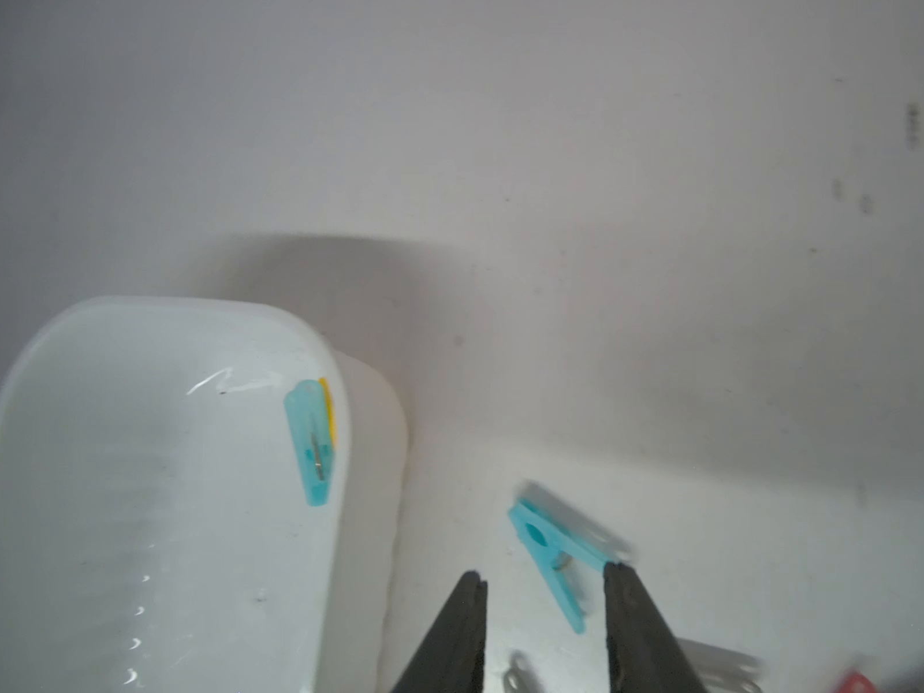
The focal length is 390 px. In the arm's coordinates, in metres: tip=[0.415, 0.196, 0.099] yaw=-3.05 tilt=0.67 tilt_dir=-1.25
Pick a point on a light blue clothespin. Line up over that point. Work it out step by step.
Light blue clothespin: at (552, 544)
Going straight down, the gripper lands at: (544, 514)
Error right in the picture ≈ 0.003 m
Error up in the picture ≈ -0.011 m
Picture right, in the arm's axes = (cos(yaw), sin(yaw)) = (cos(-3.05), sin(-3.05)) = (-0.996, -0.091)
Picture up, in the arm's axes = (-sin(yaw), cos(yaw)) = (0.091, -0.996)
Move = error right × picture right + error up × picture up = 0.003 × (-0.996, -0.091) + (-0.011) × (0.091, -0.996) = (-0.004, 0.011) m
Target = tip + move = (0.415, 0.196) + (-0.004, 0.011) = (0.411, 0.207) m
Distance to move = √((-0.004)² + 0.011²) = 0.012 m
Lined up to begin with (within 0.02 m)? 0.012 < 0.02, so yes
